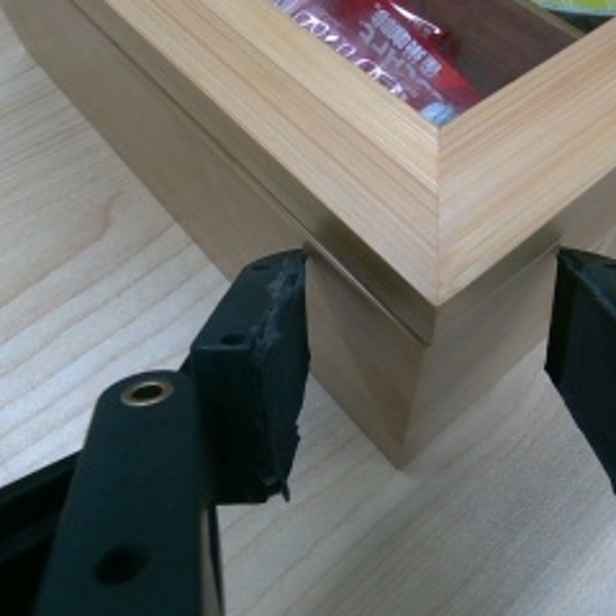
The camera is 150 millimeters above the tabletop.
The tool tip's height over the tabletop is 53 millimeters.
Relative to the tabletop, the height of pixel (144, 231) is 0 millimeters.
